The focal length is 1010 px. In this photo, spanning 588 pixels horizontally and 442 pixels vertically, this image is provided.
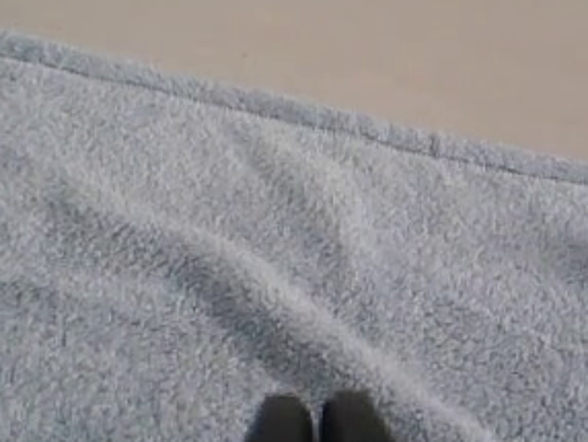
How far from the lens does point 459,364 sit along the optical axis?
1.198 ft

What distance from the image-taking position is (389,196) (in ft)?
1.446

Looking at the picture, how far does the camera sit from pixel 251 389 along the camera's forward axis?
13.56 inches

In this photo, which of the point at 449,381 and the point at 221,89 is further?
the point at 221,89

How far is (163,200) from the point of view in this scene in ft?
1.377

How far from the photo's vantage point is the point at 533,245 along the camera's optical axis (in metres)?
0.425

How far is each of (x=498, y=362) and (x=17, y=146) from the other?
21.9cm

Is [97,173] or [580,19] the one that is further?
[580,19]

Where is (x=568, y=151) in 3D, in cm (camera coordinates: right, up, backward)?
(13.5, 3.4, -49.3)

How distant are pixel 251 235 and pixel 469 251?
9.0 centimetres

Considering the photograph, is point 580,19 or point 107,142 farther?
point 580,19

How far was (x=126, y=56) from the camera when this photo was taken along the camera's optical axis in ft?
1.675

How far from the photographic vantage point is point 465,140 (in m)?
0.482

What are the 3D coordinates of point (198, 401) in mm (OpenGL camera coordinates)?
(-31, -60, -337)

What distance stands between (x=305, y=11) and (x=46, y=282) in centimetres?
27.1

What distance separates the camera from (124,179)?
427mm

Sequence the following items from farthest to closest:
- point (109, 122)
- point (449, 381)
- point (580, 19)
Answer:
point (580, 19) > point (109, 122) > point (449, 381)

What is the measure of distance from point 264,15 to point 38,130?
6.80 inches

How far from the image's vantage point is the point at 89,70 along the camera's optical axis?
1.612 ft

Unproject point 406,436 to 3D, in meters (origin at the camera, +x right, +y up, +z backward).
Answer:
(0.037, -0.070, -0.331)

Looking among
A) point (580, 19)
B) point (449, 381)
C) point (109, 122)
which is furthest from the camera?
point (580, 19)

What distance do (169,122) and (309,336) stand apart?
0.150 metres

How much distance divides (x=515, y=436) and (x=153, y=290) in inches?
5.46
